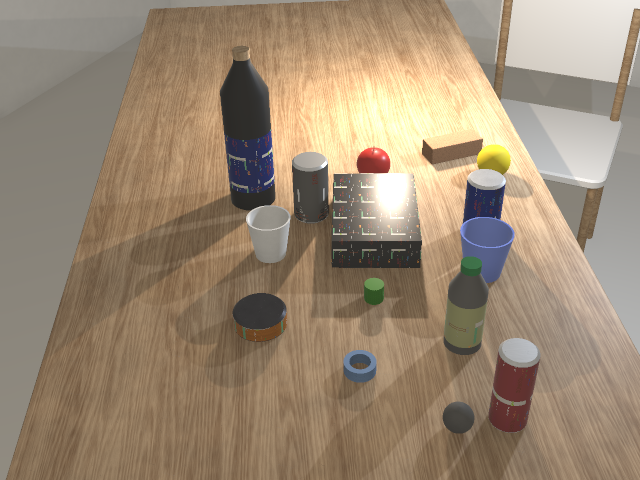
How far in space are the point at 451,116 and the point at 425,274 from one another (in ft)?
1.936

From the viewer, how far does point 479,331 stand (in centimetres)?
118.1

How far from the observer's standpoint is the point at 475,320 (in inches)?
45.68

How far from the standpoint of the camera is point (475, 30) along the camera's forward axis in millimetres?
3904

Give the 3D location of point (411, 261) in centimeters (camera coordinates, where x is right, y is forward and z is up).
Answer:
(15.8, 136.5, -3.7)

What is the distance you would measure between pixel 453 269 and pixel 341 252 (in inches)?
7.75

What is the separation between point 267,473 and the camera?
1034 millimetres

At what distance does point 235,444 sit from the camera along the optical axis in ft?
3.520

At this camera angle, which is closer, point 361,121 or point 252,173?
point 252,173

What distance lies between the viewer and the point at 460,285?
44.84 inches

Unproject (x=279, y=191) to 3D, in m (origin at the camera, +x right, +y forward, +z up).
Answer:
(-0.081, 1.581, 0.097)

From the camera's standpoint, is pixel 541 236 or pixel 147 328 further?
pixel 541 236

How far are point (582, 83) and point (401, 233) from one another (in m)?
2.755

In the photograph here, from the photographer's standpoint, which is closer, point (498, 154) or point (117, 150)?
point (498, 154)

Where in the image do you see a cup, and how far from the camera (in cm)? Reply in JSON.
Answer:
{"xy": [487, 236], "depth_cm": 136.0}

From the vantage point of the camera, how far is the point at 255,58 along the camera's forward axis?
6.926ft

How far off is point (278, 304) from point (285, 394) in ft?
0.533

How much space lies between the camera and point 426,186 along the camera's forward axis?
1.584 metres
